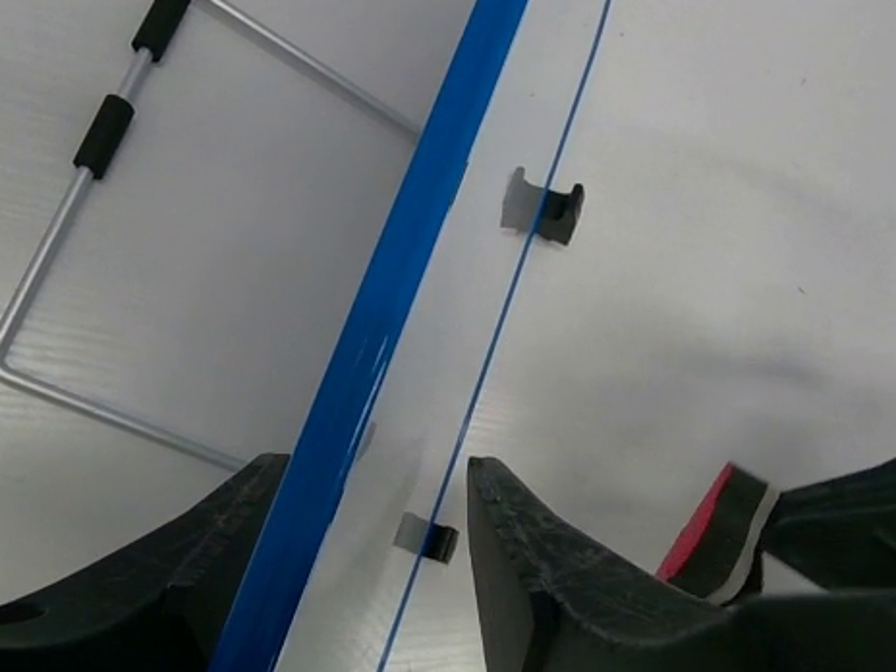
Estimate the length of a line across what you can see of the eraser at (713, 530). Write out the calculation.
True size ≈ 2.2 cm
Edges: (691, 517), (754, 555)
Apparent size = √((754 − 691)² + (555 − 517)²) = 74 px
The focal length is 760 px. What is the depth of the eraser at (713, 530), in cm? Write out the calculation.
Distance = focal length × true size / apparent size = 760 × 2.2 / 74 = 22.6 cm
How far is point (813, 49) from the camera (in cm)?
42.0
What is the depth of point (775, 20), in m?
0.41
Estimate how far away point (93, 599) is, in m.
0.08
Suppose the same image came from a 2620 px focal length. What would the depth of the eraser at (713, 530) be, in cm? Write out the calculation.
Distance = focal length × true size / apparent size = 2620 × 2.2 / 74 = 77.9 cm
